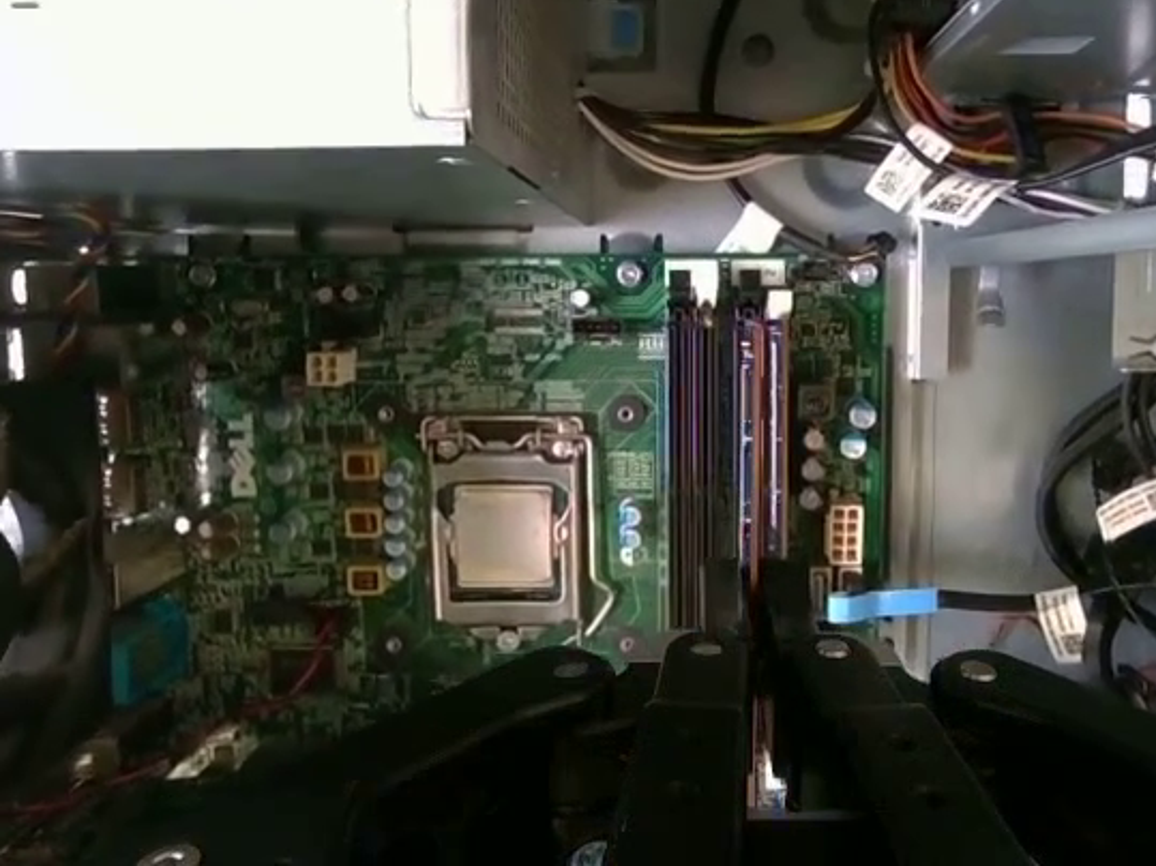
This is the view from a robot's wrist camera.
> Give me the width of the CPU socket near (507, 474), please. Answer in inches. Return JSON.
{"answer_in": 1.9}
